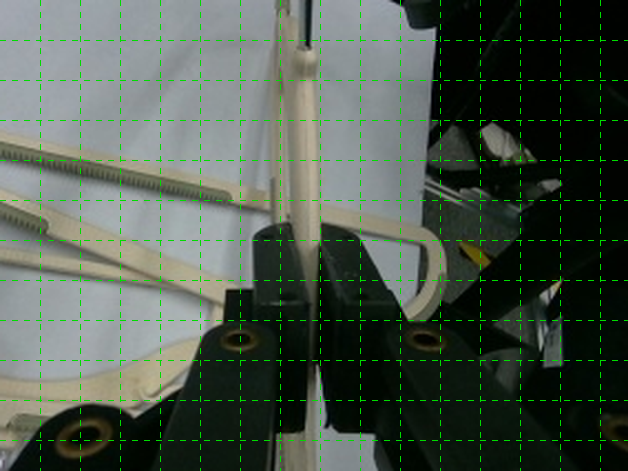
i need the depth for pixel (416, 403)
About 0.062m.
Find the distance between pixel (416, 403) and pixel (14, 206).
About 0.201m.
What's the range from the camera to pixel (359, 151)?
About 0.320m.
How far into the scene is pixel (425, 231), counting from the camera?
About 0.303m.
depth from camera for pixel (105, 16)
About 0.279m.
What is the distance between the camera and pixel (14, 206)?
About 0.197m.
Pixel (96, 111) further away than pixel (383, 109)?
No.
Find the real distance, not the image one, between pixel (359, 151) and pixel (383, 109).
About 0.053m.
